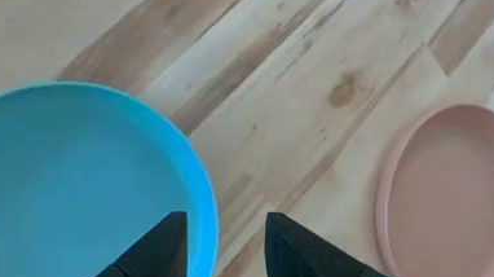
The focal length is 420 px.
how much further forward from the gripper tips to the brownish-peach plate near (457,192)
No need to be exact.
26 cm along the approach axis.
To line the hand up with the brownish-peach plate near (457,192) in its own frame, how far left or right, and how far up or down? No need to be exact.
Go 23 cm to the right and 10 cm down.
